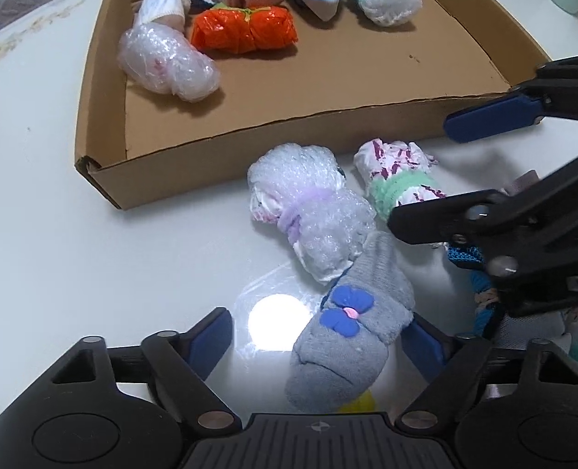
**What's farther from the viewpoint: point (98, 239) or point (379, 46)?**
Point (379, 46)

**Say whether point (391, 47) sits closer to the lens than point (560, 82) does. Write 1 for yes and 0 for no.**
0

**What's the z-distance of point (114, 315) from the camera? Report lengths in mm.**
158 millimetres

